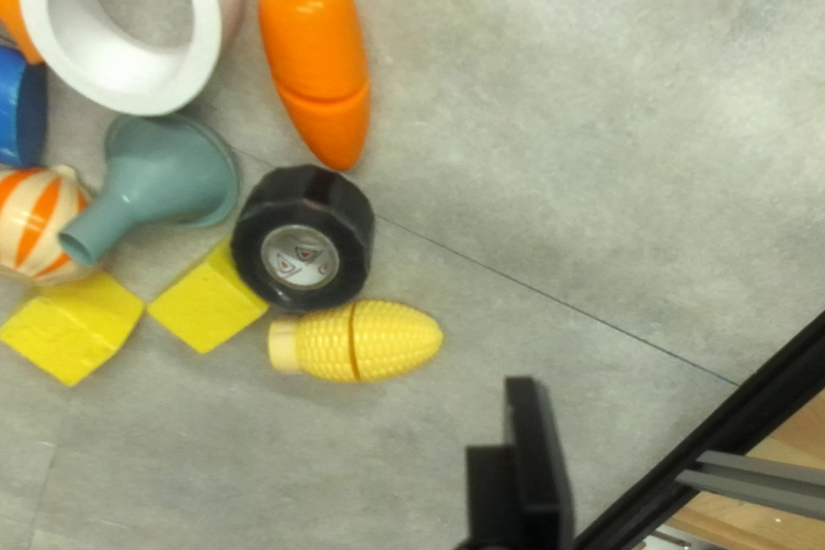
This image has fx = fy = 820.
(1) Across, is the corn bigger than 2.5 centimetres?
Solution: Yes
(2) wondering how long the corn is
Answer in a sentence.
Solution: The longest side of the corn is approximately 8.0 centimetres.
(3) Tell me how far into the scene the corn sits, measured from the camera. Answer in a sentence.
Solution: The corn is at a depth of 36.7 centimetres.
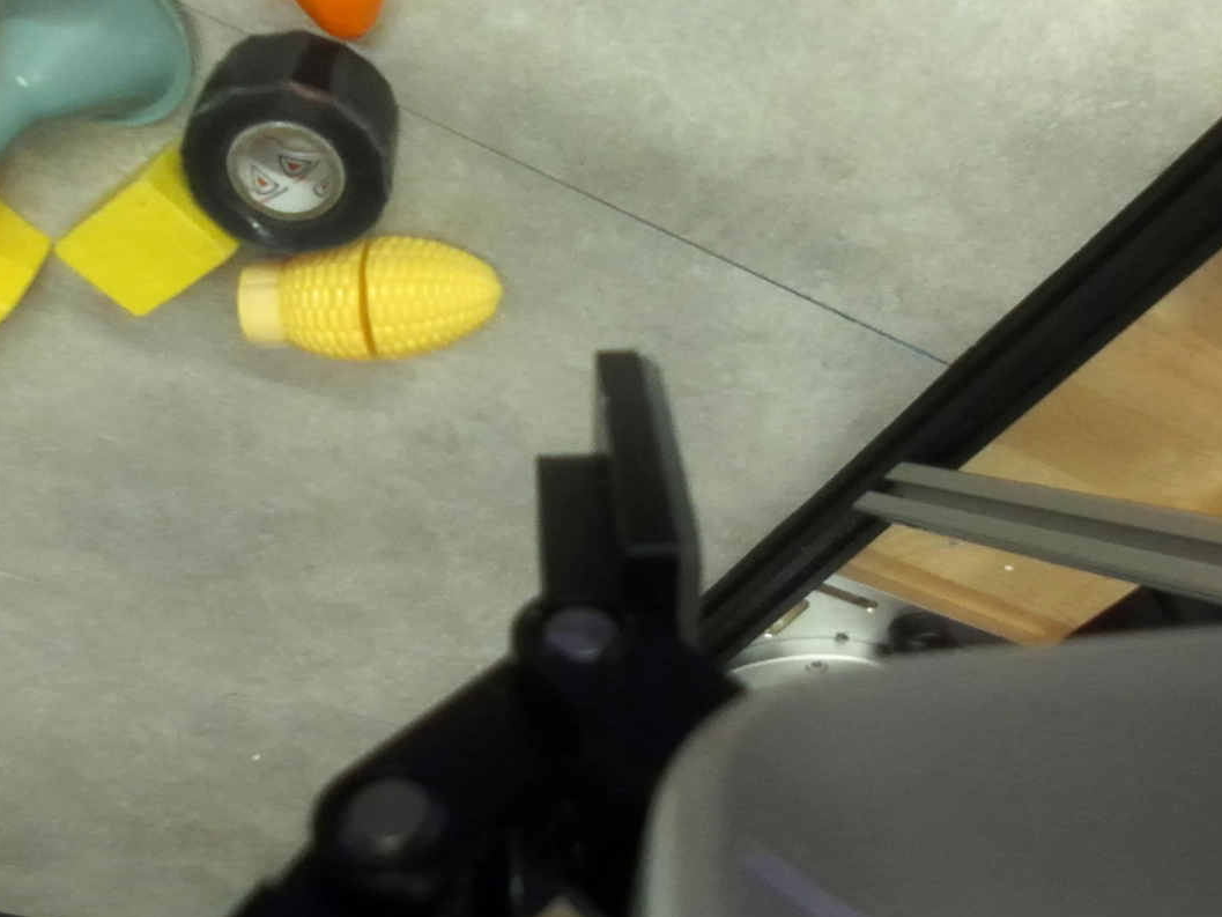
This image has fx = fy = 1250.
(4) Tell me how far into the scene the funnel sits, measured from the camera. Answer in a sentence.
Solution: The funnel is at a depth of 32.0 centimetres.
